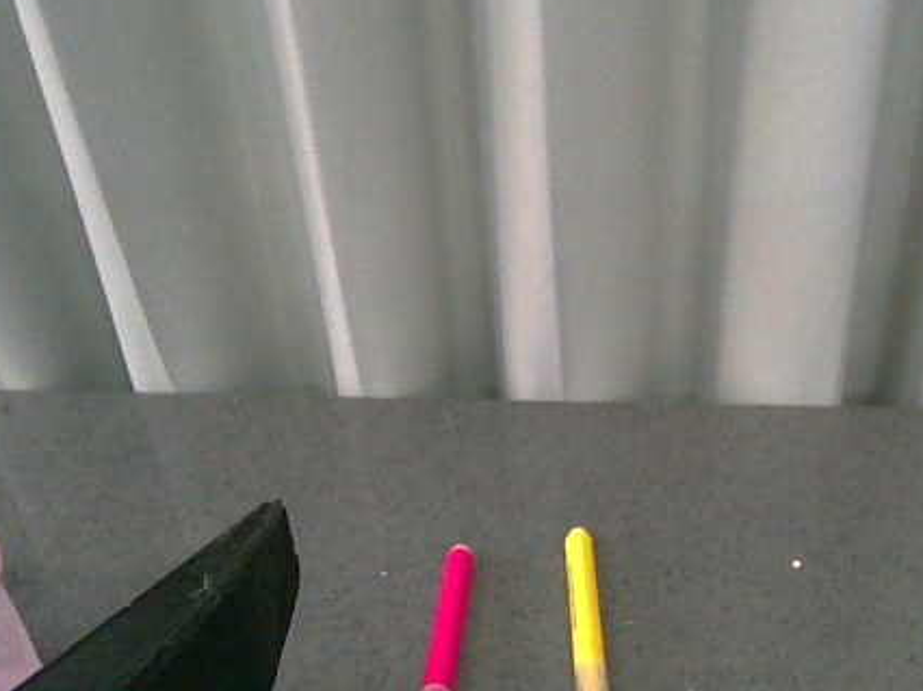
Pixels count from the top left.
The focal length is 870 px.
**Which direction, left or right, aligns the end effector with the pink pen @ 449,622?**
Left, judging by the image.

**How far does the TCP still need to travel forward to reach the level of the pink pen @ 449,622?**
23.8 cm or so.

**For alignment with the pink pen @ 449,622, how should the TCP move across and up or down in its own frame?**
The gripper should go 6.8 cm to the left and 28.1 cm down.

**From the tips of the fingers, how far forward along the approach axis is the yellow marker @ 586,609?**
Roughly 24.7 cm.

